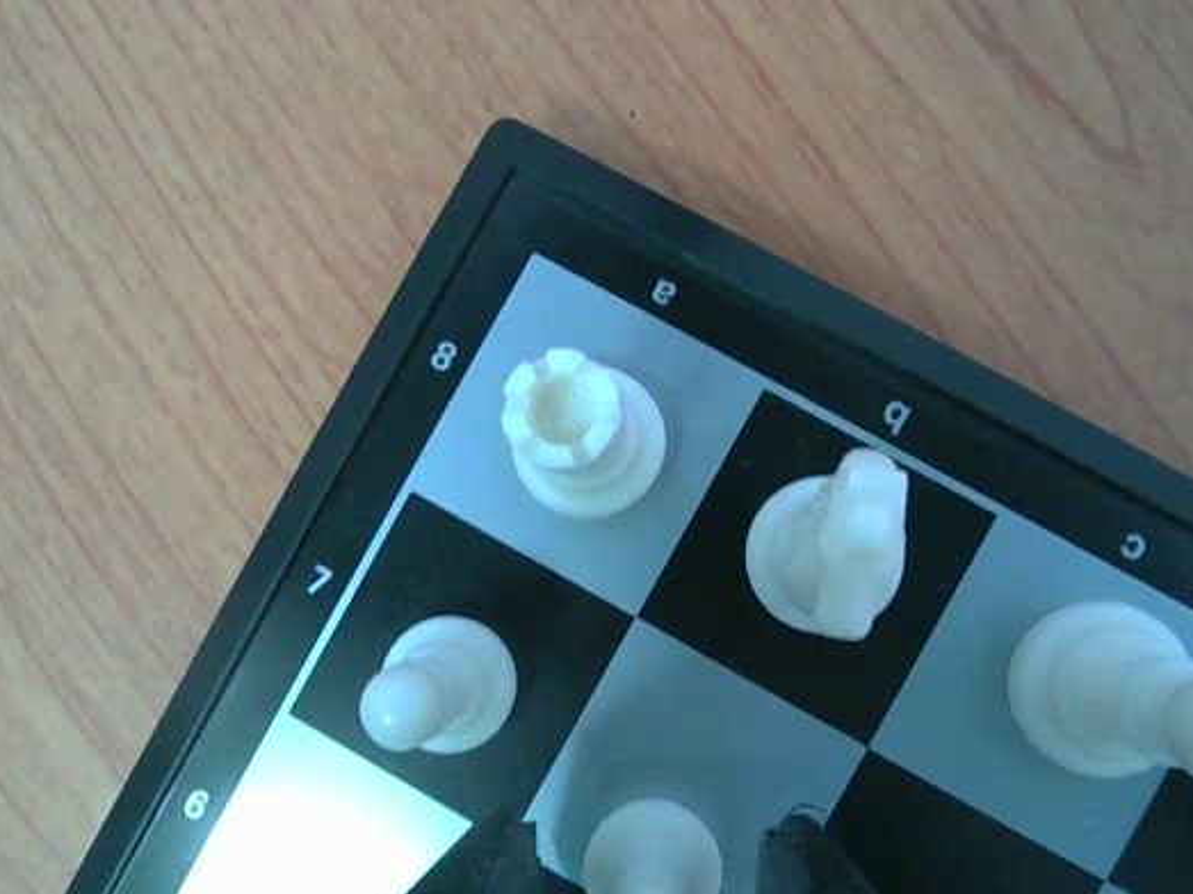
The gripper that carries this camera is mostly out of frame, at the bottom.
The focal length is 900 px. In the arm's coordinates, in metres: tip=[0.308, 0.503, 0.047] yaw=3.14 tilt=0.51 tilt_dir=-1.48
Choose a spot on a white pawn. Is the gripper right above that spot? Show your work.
White pawn: pixel (655, 876)
Spot straight below the gripper: (656, 862)
Gap right in the picture ≈ 0.000 m
Gap up in the picture ≈ 0.000 m
Picture right, in the arm's axes = (cos(yaw), sin(yaw)) = (cos(3.14), sin(3.14)) = (-1.000, 0.002)
Picture up, in the arm's axes = (-sin(yaw), cos(yaw)) = (-0.002, -1.000)
Move = gap right × picture right + gap up × picture up = 0.000 × (-1.000, 0.002) + 0.000 × (-0.002, -1.000) = (0.000, 0.000) m
Goal = tip + move = (0.308, 0.503) + (0.000, 0.000) = (0.308, 0.503) m
Length of the move = √(0.000² + 0.000²) = 0.000 m
Lined up (within 0.02 m)? 0.000 < 0.02, so yes
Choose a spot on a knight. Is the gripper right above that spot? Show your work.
Knight: pixel (836, 539)
Spot straight below the gripper: (656, 862)
Gap right in the picture ≈ 0.017 m
Gap up in the picture ≈ 0.033 m
Picture right, in the arm's axes = (cos(yaw), sin(yaw)) = (cos(3.14), sin(3.14)) = (-1.000, 0.002)
Picture up, in the arm's axes = (-sin(yaw), cos(yaw)) = (-0.002, -1.000)
Move = gap right × picture right + gap up × picture up = 0.017 × (-1.000, 0.002) + 0.033 × (-0.002, -1.000) = (-0.017, -0.033) m
Goal = tip + move = (0.308, 0.503) + (-0.017, -0.033) = (0.291, 0.470) m
Length of the move = √((-0.017)² + (-0.033)²) = 0.037 m
Lined up (within 0.02 m)? 0.037 ≥ 0.02, so no
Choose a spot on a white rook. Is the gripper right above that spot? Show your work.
White rook: pixel (580, 429)
Spot straight below the gripper: (656, 862)
Gap right in the picture ≈ -0.006 m
Gap up in the picture ≈ 0.043 m
Picture right, in the arm's axes = (cos(yaw), sin(yaw)) = (cos(3.14), sin(3.14)) = (-1.000, 0.002)
Picture up, in the arm's axes = (-sin(yaw), cos(yaw)) = (-0.002, -1.000)
Move = gap right × picture right + gap up × picture up = -0.006 × (-1.000, 0.002) + 0.043 × (-0.002, -1.000) = (0.006, -0.043) m
Goal = tip + move = (0.308, 0.503) + (0.006, -0.043) = (0.314, 0.460) m
Length of the move = √(0.006² + (-0.043)²) = 0.043 m
Lined up (within 0.02 m)? 0.043 ≥ 0.02, so no
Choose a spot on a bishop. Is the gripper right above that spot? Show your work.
Bishop: pixel (1150, 694)
Spot straight below the gripper: (656, 862)
Gap right in the picture ≈ 0.047 m
Gap up in the picture ≈ 0.019 m
Picture right, in the arm's axes = (cos(yaw), sin(yaw)) = (cos(3.14), sin(3.14)) = (-1.000, 0.002)
Picture up, in the arm's axes = (-sin(yaw), cos(yaw)) = (-0.002, -1.000)
Move = gap right × picture right + gap up × picture up = 0.047 × (-1.000, 0.002) + 0.019 × (-0.002, -1.000) = (-0.047, -0.019) m
Goal = tip + move = (0.308, 0.503) + (-0.047, -0.019) = (0.261, 0.484) m
Length of the move = √((-0.047)² + (-0.019)²) = 0.051 m
Lined up (within 0.02 m)? 0.051 ≥ 0.02, so no
